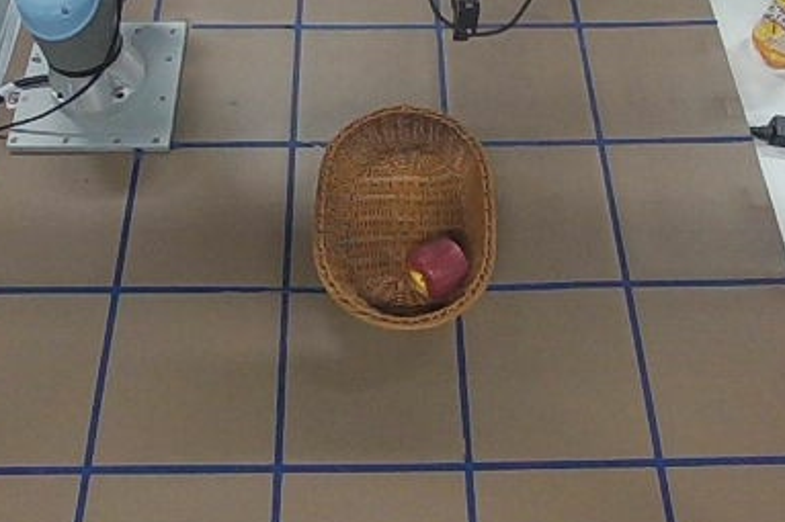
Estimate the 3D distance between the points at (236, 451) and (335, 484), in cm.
13.2
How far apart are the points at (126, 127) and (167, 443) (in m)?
0.490
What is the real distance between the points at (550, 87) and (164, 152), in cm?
62.9
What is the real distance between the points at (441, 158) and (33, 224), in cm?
61.7
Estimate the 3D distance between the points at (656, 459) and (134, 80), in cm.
91.8
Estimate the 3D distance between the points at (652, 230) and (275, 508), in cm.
65.1
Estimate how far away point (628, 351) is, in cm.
101.7
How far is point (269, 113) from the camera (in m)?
1.208
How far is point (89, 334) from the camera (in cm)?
103.1
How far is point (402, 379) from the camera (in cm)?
100.1
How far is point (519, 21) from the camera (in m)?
1.296
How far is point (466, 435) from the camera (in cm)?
96.6
